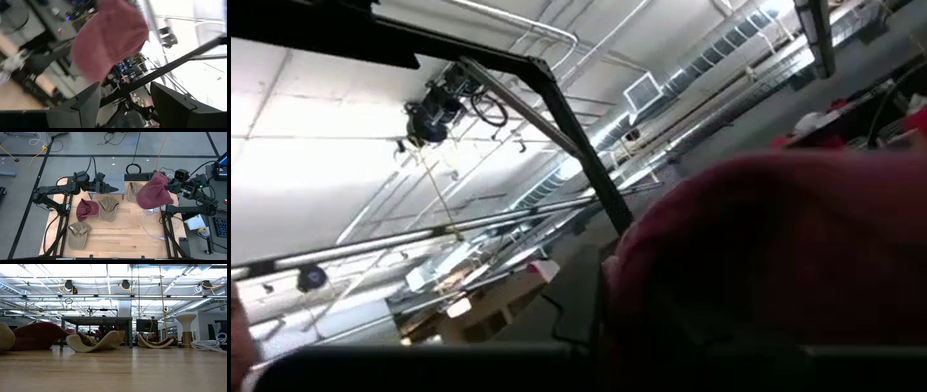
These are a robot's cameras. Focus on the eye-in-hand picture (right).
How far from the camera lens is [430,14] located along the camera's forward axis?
226.8 cm

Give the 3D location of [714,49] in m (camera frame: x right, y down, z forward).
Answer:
(1.302, -1.418, 3.957)

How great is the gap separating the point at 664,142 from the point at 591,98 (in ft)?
4.57

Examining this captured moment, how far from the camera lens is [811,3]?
9.031ft

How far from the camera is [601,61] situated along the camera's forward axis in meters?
3.71

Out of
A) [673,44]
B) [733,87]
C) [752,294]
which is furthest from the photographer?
[733,87]

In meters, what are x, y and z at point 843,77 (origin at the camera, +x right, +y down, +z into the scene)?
(2.908, -1.305, 4.513)

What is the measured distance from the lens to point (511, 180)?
4.77m

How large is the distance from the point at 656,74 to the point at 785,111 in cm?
171.8

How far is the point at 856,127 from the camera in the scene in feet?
12.80

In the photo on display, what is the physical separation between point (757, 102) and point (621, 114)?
172.2 cm

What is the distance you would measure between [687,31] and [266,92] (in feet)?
11.34

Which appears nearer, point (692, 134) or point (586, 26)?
point (586, 26)

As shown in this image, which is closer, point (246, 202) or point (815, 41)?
point (246, 202)

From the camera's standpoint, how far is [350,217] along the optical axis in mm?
3576

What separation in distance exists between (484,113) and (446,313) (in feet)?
10.89

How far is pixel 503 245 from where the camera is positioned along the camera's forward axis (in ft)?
17.49

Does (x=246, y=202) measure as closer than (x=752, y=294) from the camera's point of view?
No

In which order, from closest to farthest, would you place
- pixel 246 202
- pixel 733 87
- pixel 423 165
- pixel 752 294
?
pixel 752 294
pixel 246 202
pixel 423 165
pixel 733 87

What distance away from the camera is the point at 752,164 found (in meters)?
0.08

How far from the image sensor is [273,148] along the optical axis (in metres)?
2.46

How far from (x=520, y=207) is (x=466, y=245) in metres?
0.84

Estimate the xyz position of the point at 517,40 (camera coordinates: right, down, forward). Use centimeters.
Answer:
(-43.4, -110.4, 288.4)
